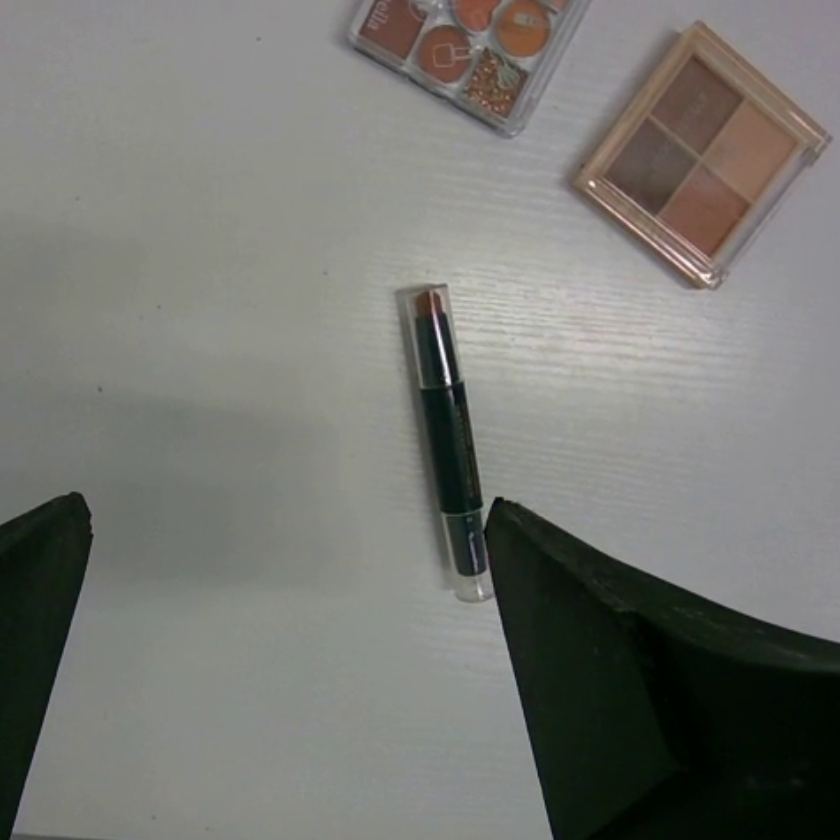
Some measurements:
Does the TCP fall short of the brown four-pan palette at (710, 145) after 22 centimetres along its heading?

no

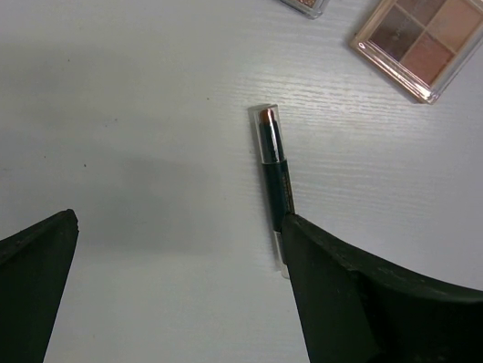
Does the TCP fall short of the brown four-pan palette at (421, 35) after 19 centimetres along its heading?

no

